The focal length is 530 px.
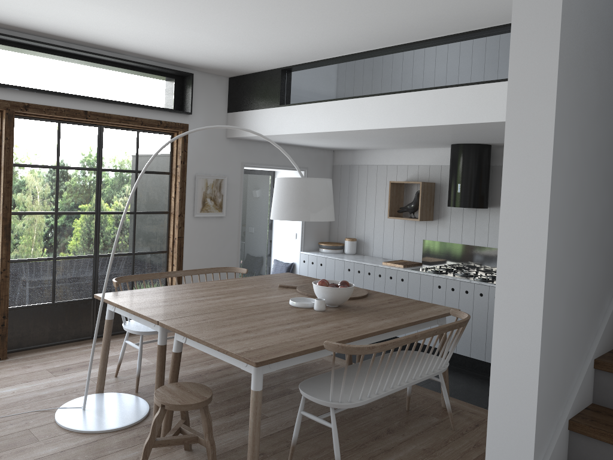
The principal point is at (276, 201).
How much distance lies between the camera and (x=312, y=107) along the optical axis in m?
5.15

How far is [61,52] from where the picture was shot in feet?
16.2

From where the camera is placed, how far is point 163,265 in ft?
19.2

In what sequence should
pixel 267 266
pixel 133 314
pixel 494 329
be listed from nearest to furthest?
pixel 494 329 < pixel 133 314 < pixel 267 266

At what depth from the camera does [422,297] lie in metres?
5.74

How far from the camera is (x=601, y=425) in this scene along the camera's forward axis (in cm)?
204

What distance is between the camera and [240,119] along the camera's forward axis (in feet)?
19.6

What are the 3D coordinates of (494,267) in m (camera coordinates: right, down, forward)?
(2.38, 0.71, 5.74)

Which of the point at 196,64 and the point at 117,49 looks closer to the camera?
the point at 117,49

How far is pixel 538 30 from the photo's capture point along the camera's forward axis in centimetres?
191

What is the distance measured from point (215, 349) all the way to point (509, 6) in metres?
2.82

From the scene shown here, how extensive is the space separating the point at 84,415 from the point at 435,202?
4.41m

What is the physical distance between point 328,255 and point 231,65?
275 centimetres

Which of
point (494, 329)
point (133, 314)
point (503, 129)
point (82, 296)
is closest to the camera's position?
point (494, 329)

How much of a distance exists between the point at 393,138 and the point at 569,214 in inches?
135

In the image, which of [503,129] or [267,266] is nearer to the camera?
[503,129]

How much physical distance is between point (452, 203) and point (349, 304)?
227 cm

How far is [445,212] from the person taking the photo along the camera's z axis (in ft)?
20.3

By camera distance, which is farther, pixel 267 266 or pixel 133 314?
pixel 267 266

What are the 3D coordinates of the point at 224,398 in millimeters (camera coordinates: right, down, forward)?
(-387, 1487, 3996)

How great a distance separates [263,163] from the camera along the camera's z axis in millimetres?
6555

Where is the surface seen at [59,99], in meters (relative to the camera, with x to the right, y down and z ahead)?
(-1.98, -0.93, 4.83)

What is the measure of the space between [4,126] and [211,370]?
2751 millimetres
